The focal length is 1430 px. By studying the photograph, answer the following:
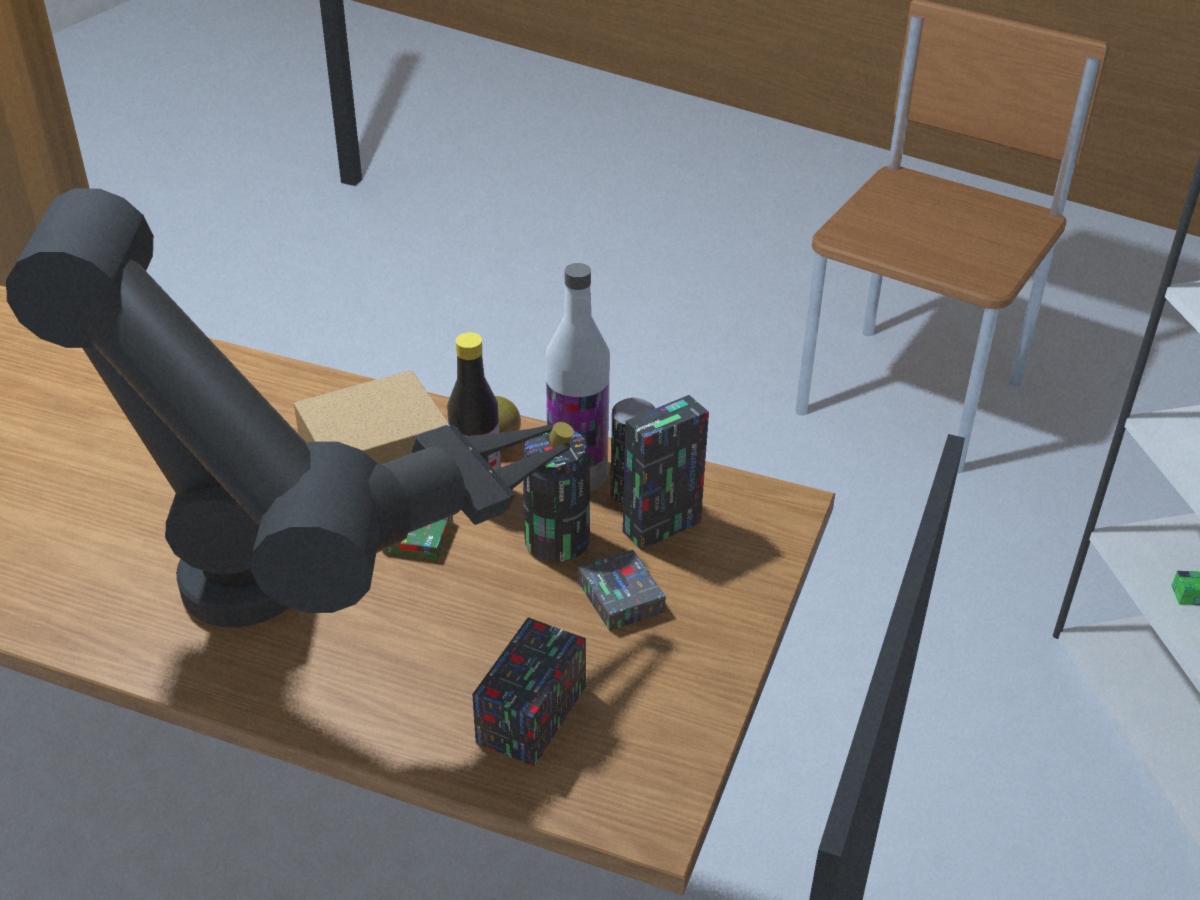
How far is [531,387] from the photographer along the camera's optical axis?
3.378m

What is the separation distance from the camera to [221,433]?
1.292 metres

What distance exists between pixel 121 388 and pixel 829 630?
1.697 metres

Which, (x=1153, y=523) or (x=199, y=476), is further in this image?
(x=1153, y=523)

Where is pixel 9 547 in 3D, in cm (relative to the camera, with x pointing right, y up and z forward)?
(-69.8, -11.5, 168.9)

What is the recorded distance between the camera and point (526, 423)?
1.881 meters

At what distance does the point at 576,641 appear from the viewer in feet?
4.848

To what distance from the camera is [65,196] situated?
54.29 inches

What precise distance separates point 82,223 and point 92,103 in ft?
11.385

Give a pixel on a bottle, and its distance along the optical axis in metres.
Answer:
(580, 373), 1.658 metres

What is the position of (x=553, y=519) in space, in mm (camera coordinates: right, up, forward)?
(-53, -79, 1630)

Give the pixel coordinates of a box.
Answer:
(621, 590)

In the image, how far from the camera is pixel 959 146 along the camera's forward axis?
4.182 metres

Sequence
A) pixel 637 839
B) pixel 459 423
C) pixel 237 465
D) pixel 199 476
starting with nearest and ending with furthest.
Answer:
pixel 237 465
pixel 637 839
pixel 199 476
pixel 459 423

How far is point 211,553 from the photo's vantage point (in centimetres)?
153.3

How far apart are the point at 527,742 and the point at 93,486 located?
0.700m

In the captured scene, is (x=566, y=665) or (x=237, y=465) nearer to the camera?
(x=237, y=465)

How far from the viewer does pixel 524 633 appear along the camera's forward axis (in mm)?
1486

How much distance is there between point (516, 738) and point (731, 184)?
2.945 metres
